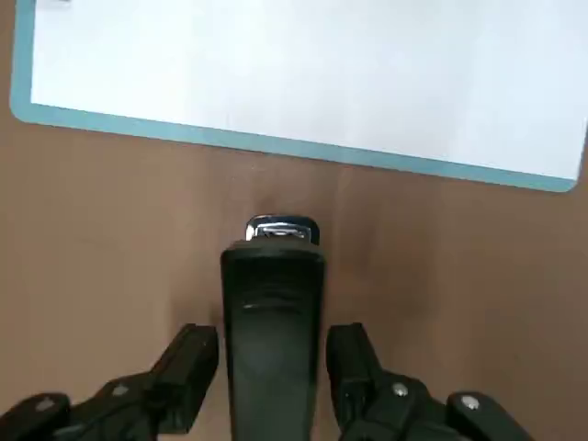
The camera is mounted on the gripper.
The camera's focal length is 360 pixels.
- Locate the table with one point.
- 93,248
- How distant is pixel 420,315 from pixel 12,321 (centimetres)? Roughly is fine.
- 23cm.
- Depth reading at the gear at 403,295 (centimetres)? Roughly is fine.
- This image doesn't seem to have a gear in it.
- Find the board and give the pixel.
- 231,139
